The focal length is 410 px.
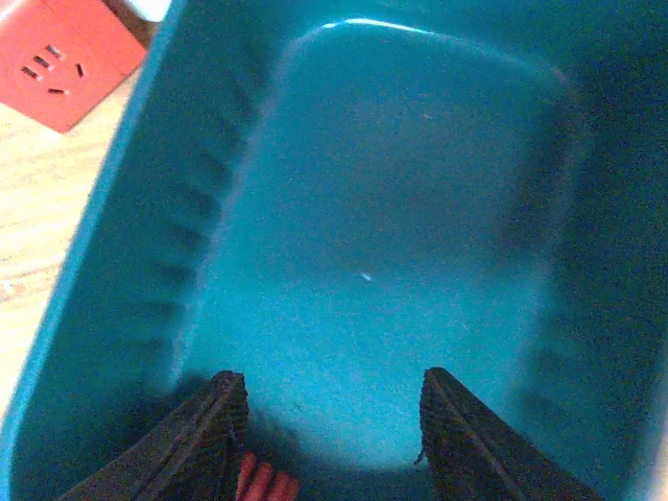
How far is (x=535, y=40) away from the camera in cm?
16.2

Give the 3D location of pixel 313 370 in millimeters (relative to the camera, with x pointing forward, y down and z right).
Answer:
(167, 50, -7)

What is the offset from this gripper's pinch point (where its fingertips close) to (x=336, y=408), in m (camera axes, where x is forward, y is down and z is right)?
(0.068, 0.032, 0.002)

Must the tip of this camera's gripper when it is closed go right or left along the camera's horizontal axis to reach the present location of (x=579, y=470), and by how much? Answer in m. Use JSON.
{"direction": "right", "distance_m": 0.069}

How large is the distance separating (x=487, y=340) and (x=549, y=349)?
0.022 m

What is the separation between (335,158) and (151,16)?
10.9 centimetres

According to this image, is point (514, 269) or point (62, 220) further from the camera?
point (62, 220)

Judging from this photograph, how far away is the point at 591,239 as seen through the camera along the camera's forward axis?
0.145 meters

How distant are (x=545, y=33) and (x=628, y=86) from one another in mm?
37

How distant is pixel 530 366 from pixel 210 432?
0.127m

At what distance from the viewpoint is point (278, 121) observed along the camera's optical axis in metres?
0.181

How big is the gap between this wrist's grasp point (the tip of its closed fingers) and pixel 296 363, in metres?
0.075

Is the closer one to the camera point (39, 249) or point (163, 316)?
point (163, 316)

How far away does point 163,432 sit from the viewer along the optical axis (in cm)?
6.4

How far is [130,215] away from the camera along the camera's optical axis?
12.9cm

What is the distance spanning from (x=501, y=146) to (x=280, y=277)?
0.355 ft

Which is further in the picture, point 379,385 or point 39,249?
point 39,249

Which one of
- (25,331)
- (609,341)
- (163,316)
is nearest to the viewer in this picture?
(609,341)

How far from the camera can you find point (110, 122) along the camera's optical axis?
0.196 m

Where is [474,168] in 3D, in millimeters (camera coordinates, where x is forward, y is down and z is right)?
(169, -33, 60)

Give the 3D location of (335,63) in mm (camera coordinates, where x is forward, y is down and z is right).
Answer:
(181, -83, 2)

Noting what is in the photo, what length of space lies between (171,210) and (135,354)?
56mm

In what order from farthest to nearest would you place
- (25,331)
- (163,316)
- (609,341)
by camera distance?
(25,331)
(163,316)
(609,341)

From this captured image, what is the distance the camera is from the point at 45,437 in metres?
0.121

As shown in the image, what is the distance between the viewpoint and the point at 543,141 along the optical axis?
0.167 metres

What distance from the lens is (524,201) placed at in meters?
0.165

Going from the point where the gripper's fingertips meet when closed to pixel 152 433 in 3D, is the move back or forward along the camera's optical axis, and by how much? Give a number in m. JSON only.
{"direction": "back", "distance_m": 0.032}
